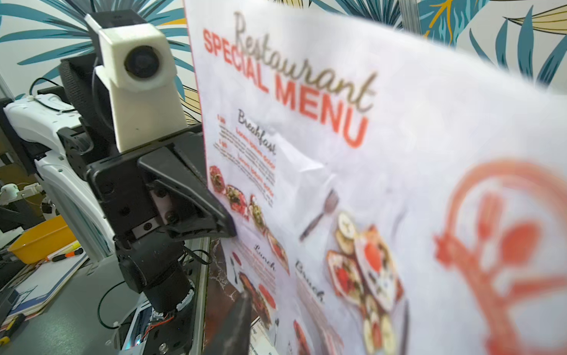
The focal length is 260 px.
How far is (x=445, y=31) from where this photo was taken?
2.079 ft

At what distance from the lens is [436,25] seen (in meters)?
0.653

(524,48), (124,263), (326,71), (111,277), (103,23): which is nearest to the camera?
(326,71)

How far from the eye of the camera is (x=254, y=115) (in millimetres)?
88

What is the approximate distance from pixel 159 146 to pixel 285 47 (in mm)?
154

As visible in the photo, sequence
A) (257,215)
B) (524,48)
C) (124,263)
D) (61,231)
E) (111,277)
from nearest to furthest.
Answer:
1. (257,215)
2. (124,263)
3. (524,48)
4. (111,277)
5. (61,231)

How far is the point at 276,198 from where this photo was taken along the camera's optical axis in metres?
0.103

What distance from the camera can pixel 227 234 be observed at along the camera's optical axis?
0.513 feet

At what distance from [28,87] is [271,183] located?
0.780 meters

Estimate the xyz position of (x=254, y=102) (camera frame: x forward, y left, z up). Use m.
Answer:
(0.084, 0.009, 0.023)

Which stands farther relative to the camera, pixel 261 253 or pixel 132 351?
pixel 132 351

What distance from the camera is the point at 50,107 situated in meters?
0.391

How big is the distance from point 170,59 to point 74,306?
2.096 feet

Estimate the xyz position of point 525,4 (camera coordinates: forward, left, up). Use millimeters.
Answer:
(449, -473, 314)

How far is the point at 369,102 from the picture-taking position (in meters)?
0.052

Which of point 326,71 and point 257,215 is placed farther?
point 257,215

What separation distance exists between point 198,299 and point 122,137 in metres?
0.360

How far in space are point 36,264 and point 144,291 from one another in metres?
0.676

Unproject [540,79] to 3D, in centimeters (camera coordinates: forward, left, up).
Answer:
(47.5, -52.2, 18.3)

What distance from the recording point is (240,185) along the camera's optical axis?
0.128m

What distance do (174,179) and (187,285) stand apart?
352 mm

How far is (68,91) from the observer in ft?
0.728

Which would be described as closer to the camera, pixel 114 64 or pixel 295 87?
pixel 295 87
